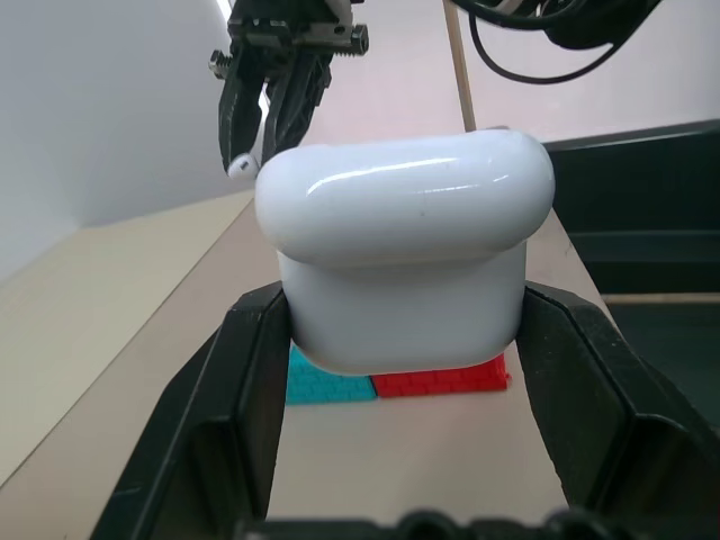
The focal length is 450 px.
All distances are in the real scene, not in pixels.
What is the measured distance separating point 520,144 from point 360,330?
45 millimetres

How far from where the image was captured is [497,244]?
7.5cm

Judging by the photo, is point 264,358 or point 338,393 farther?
point 338,393

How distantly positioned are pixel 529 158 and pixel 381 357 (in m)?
0.047

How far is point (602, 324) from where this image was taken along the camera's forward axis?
0.232 ft

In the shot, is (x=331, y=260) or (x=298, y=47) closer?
(x=331, y=260)

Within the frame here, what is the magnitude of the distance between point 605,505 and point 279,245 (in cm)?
6.5

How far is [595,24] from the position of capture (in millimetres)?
274

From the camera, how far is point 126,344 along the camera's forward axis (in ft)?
1.379

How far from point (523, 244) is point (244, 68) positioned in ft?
0.631

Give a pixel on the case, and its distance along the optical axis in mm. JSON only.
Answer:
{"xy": [405, 249], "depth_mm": 74}

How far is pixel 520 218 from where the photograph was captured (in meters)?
0.071

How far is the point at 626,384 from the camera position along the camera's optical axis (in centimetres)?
6.1

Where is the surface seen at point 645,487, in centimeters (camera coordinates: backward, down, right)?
(-6.1, 3.1, 4.0)

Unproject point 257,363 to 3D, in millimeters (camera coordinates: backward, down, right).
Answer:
(-68, 14, -16)

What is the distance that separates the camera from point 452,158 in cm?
7.1

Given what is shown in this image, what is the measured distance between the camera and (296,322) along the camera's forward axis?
0.297 ft
